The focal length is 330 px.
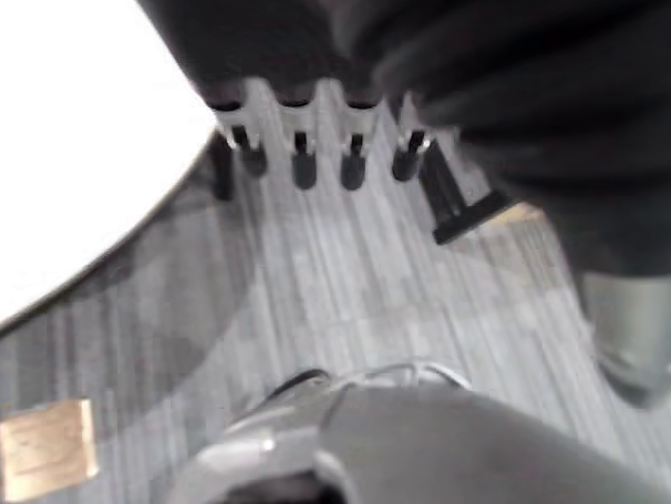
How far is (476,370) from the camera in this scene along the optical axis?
649mm

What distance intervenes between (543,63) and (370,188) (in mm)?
686

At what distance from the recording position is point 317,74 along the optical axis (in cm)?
12.1

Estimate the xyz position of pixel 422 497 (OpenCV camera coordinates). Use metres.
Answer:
(0.036, 0.101, 0.135)

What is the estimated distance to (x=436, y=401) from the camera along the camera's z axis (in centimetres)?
19.6

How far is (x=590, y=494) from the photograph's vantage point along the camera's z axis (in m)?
0.144

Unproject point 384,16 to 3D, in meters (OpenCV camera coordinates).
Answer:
(0.010, -0.050, 0.072)

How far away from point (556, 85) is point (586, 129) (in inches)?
0.41

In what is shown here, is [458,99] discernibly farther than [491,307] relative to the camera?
No

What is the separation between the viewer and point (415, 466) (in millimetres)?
150

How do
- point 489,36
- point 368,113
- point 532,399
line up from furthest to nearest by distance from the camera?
point 532,399 > point 368,113 > point 489,36

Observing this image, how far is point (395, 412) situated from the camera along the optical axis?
193 millimetres

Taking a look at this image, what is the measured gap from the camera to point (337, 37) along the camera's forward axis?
0.293 ft

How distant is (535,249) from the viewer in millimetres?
802

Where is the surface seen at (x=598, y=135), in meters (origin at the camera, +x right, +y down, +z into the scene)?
(0.050, -0.022, 0.064)

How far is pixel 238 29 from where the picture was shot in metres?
0.099

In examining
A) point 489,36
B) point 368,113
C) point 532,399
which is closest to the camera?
point 489,36

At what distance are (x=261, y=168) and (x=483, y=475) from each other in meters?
0.183

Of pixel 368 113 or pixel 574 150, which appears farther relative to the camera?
pixel 368 113

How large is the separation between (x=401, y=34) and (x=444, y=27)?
10mm

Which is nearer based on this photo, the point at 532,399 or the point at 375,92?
the point at 375,92

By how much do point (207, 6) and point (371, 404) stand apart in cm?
20.7

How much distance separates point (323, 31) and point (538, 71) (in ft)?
0.205
